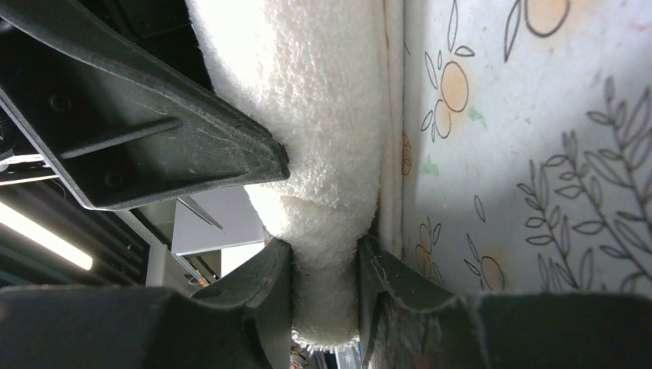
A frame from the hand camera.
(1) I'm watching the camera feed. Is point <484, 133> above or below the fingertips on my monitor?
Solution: above
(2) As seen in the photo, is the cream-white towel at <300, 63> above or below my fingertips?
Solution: above
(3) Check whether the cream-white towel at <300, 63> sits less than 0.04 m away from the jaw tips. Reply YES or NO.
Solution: NO
